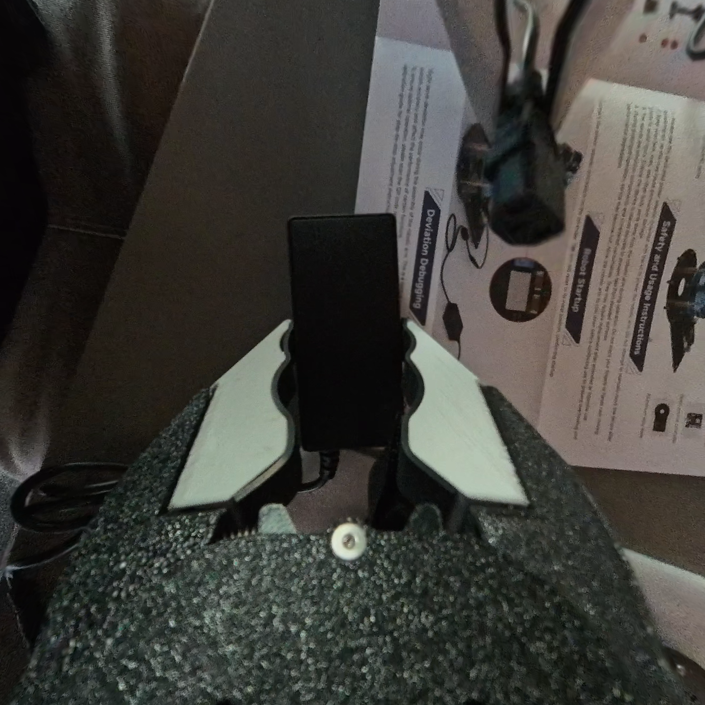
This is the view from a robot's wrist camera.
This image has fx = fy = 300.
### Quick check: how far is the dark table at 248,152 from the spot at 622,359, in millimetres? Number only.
234

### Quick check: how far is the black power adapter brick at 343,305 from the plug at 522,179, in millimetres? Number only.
73

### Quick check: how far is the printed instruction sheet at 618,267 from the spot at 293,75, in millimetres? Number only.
200

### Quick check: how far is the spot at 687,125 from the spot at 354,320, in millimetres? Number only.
214

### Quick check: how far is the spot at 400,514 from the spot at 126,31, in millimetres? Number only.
391

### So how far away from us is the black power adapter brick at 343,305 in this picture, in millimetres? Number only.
124

